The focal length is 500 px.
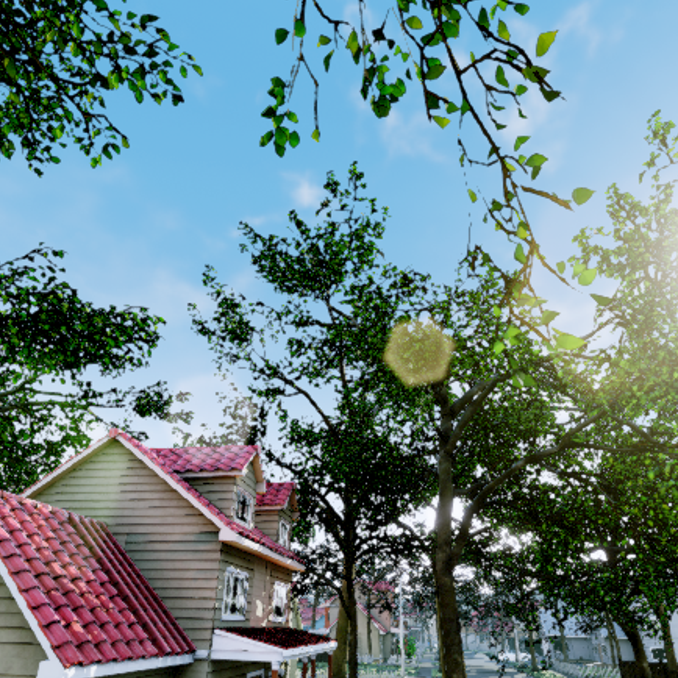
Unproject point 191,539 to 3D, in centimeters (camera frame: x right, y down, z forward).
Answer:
(-431, 589, 1399)

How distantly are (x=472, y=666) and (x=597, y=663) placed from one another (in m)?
16.0

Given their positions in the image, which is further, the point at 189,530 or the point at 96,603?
the point at 189,530

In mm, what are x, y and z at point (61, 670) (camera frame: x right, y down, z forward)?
(-4733, 5677, 7959)

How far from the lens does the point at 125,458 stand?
51.4ft

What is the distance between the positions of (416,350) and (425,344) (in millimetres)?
1190

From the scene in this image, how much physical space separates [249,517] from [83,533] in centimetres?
519

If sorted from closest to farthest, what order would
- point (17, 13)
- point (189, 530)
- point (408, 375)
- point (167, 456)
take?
point (17, 13)
point (189, 530)
point (167, 456)
point (408, 375)

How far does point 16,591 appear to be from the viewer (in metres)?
8.79

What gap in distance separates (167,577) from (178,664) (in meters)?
2.24

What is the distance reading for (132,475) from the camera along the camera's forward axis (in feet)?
50.3

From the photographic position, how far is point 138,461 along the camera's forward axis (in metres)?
15.6

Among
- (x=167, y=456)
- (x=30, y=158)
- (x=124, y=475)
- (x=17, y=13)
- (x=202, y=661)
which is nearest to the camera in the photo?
(x=17, y=13)

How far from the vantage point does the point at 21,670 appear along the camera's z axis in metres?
8.31

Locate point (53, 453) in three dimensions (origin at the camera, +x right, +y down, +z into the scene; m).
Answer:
(-14.86, 6.08, 25.25)

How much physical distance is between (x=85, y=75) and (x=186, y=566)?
27968 mm

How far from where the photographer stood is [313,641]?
51.9 ft

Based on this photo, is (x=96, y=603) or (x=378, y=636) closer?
(x=96, y=603)

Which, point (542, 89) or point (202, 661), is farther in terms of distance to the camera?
point (202, 661)

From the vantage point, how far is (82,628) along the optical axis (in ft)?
29.9

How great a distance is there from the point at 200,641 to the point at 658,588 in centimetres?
1343

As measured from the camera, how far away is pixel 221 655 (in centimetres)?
1237

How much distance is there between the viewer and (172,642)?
11557 millimetres
